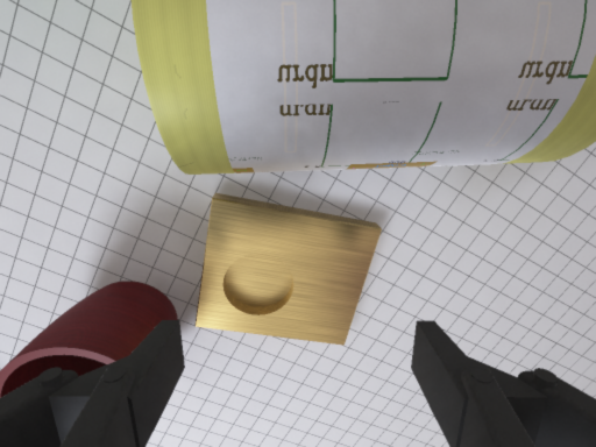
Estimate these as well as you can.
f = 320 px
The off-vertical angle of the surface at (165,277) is 90 deg.
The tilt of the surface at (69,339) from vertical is 0 deg.
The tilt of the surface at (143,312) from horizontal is 85 deg.
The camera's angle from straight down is 20 deg.
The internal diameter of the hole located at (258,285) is 0.03 m.
